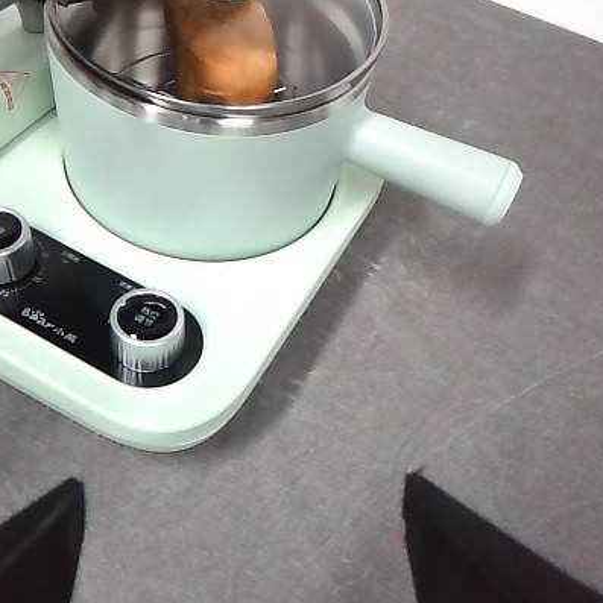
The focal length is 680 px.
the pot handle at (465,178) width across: 1.1 inches
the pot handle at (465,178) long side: 3.1 inches
